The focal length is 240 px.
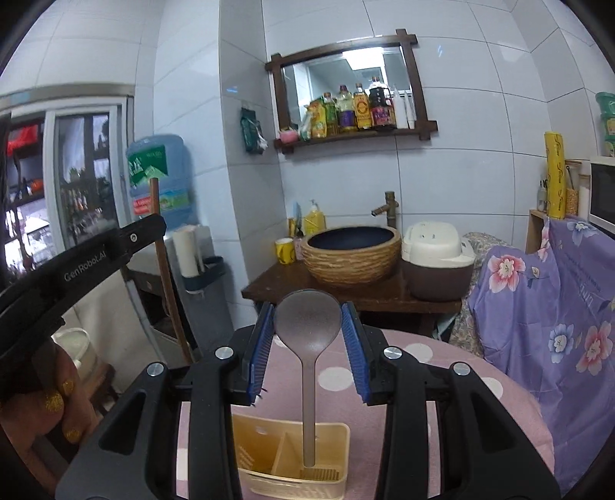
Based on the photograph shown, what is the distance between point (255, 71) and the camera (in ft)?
2.98

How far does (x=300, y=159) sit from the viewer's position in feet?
3.67

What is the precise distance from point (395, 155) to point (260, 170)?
2.015ft

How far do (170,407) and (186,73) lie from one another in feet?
3.94

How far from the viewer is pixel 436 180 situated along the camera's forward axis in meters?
0.91

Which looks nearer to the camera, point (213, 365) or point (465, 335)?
point (213, 365)

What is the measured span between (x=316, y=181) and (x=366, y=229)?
346mm

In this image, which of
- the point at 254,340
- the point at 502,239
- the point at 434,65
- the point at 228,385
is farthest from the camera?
the point at 502,239

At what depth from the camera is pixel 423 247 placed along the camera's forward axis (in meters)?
0.58

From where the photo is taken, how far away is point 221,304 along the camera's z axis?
3.338ft

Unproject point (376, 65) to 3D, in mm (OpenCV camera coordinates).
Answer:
(321, -859, 829)

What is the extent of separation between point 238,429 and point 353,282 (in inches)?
23.97

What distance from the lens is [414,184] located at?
95.8 cm

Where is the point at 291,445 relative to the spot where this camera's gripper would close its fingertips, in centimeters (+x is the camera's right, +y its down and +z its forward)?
(-2.0, 19.5, 7.5)

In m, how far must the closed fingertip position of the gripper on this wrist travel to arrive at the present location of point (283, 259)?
0.99

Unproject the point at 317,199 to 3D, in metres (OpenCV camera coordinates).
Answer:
(0.046, -0.239, 1.152)

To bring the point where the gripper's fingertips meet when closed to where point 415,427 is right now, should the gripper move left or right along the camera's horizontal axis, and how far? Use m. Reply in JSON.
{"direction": "right", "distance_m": 0.027}

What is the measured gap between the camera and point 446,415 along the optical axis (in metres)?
0.05

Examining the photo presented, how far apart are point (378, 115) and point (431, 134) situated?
0.27 m

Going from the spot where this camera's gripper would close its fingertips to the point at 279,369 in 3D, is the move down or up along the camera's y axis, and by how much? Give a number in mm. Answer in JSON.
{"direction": "down", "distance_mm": 229}

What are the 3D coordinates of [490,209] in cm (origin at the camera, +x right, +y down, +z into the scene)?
(84.4, -17.8, 84.6)

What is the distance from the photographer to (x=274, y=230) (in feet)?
3.71

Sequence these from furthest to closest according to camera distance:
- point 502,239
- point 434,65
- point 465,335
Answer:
point 502,239, point 434,65, point 465,335

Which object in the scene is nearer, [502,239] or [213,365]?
[213,365]

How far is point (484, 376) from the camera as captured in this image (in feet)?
1.05

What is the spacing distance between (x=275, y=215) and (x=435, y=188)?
2.524 feet
